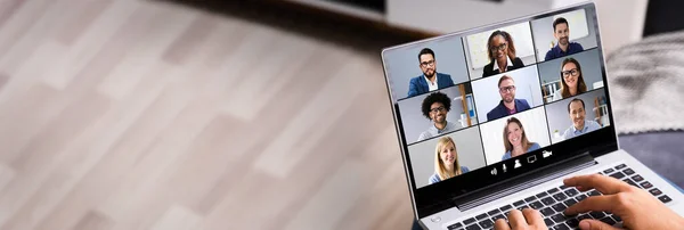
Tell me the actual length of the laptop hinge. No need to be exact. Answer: Roughly 0.2 meters at its longest.
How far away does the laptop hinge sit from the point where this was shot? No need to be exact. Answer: I'd say 1.7 meters.
